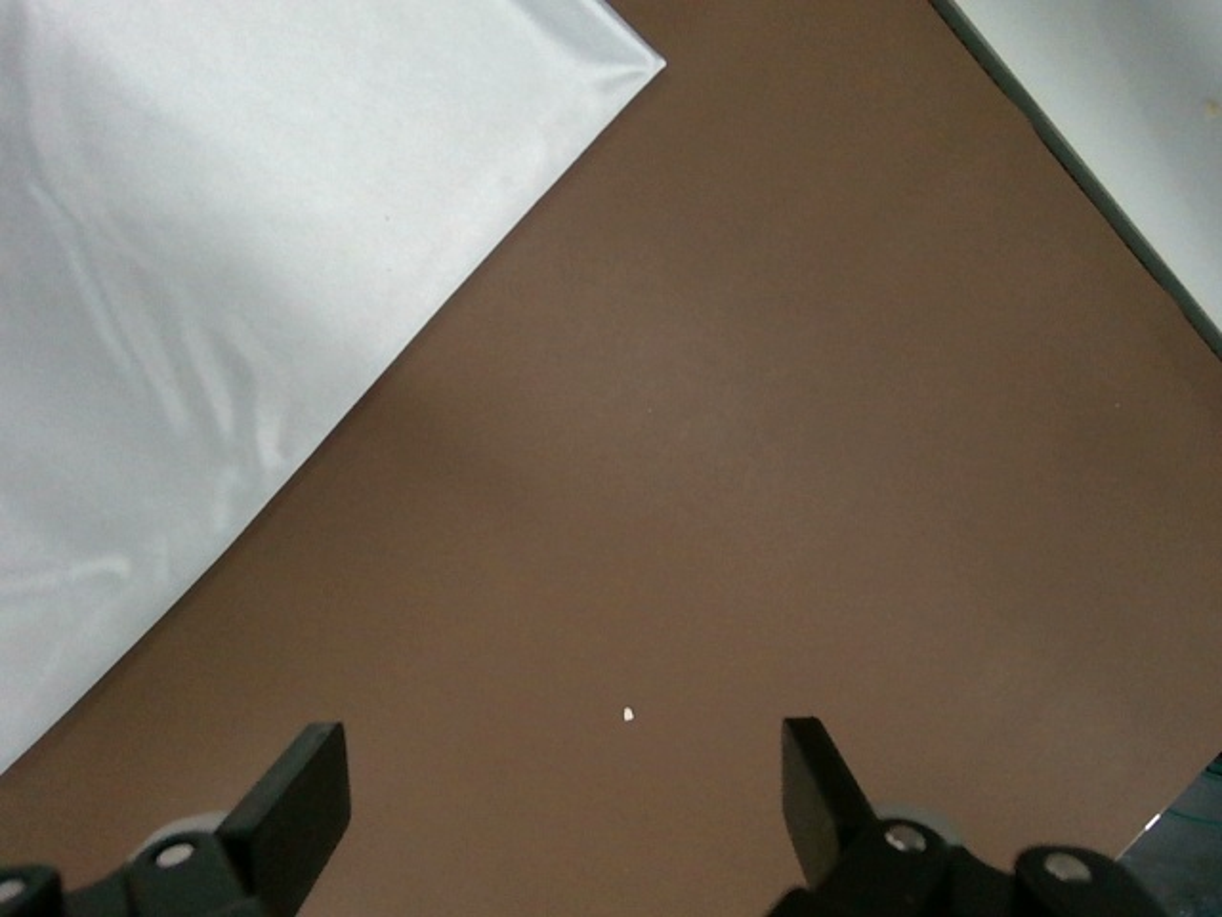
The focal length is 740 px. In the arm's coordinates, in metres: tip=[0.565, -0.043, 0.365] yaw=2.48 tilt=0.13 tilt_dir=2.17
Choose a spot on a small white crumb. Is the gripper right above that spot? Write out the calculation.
Small white crumb: at (631, 715)
Spot straight below the gripper: (529, 466)
Error right in the picture ~ 0.072 m
Error up in the picture ~ -0.195 m
Picture right, in the arm's axes = (cos(yaw), sin(yaw)) = (cos(2.48), sin(2.48)) = (-0.789, 0.614)
Picture up, in the arm's axes = (-sin(yaw), cos(yaw)) = (-0.614, -0.789)
Move = error right * picture right + error up * picture up = 0.072 * (-0.789, 0.614) + (-0.195) * (-0.614, -0.789) = (0.063, 0.198) m
Target = tip + move = (0.565, -0.043) + (0.063, 0.198) = (0.628, 0.155) m
Length of the move = sqrt(0.063**2 + 0.198**2) = 0.208 m
Lined up (within 0.02 m)? 0.208 >= 0.02, so no
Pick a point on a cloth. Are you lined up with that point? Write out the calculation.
Cloth: at (193, 287)
Spot straight below the gripper: (529, 466)
Error right in the picture ~ -0.212 m
Error up in the picture ~ 0.125 m
Picture right, in the arm's axes = (cos(yaw), sin(yaw)) = (cos(2.48), sin(2.48)) = (-0.789, 0.614)
Picture up, in the arm's axes = (-sin(yaw), cos(yaw)) = (-0.614, -0.789)
Move = error right * picture right + error up * picture up = -0.212 * (-0.789, 0.614) + 0.125 * (-0.614, -0.789) = (0.091, -0.229) m
Target = tip + move = (0.565, -0.043) + (0.091, -0.229) = (0.656, -0.272) m
Length of the move = sqrt(0.091**2 + (-0.229)**2) = 0.246 m
Lined up (within 0.02 m)? 0.246 >= 0.02, so no
